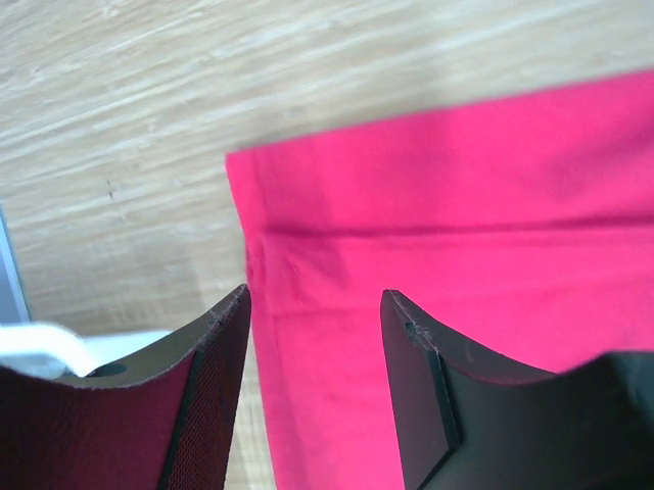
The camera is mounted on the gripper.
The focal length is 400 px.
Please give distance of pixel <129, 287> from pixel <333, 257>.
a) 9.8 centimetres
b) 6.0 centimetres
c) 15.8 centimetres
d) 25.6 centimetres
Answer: c) 15.8 centimetres
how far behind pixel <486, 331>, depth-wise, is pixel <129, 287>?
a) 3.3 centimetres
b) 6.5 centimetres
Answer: b) 6.5 centimetres
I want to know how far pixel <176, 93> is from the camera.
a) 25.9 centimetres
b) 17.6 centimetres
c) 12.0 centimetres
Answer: a) 25.9 centimetres
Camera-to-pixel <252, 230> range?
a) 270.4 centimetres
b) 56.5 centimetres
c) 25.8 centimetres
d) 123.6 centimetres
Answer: c) 25.8 centimetres
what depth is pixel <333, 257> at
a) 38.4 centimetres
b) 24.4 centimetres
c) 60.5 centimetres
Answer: b) 24.4 centimetres
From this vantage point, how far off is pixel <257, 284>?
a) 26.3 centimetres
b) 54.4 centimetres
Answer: a) 26.3 centimetres
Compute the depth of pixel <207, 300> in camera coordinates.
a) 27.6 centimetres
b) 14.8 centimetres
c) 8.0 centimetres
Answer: a) 27.6 centimetres
